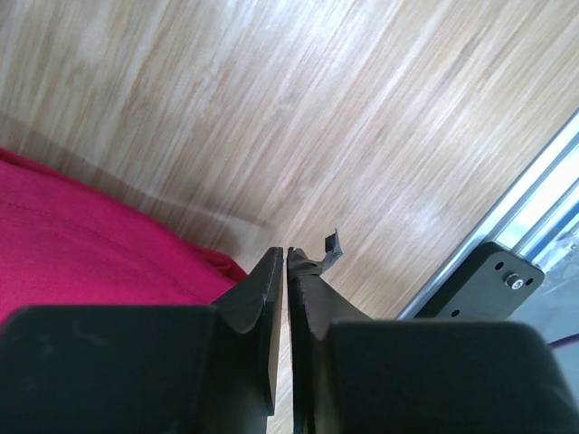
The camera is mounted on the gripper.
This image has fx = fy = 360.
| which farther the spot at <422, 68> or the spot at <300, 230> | the spot at <300, 230> |
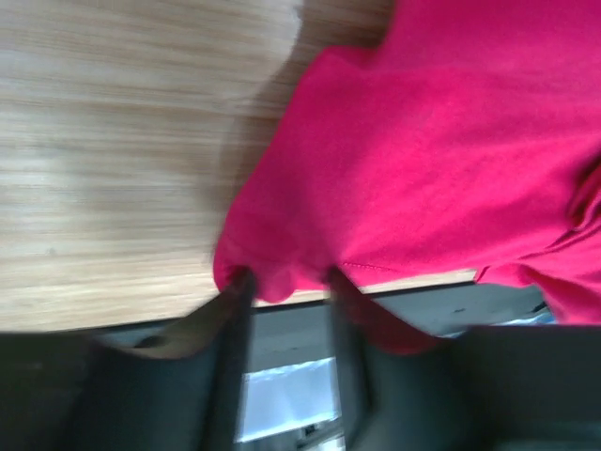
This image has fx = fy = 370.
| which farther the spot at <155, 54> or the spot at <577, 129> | the spot at <577, 129> |
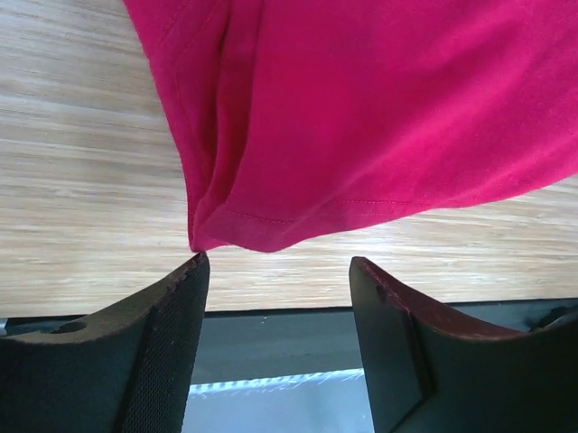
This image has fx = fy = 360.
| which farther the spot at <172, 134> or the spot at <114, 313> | the spot at <172, 134> |
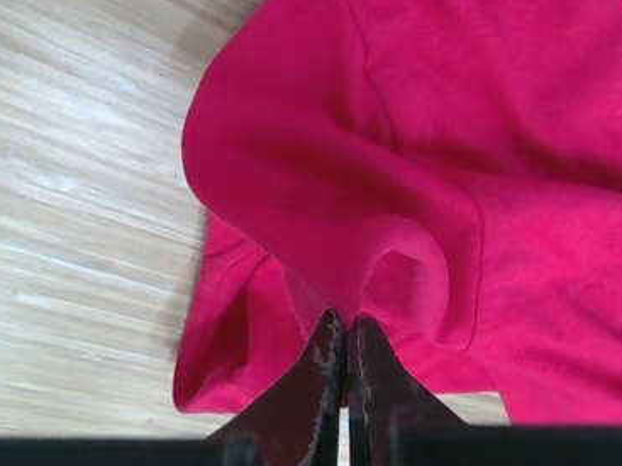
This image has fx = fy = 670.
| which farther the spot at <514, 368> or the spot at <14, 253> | the spot at <514, 368> |
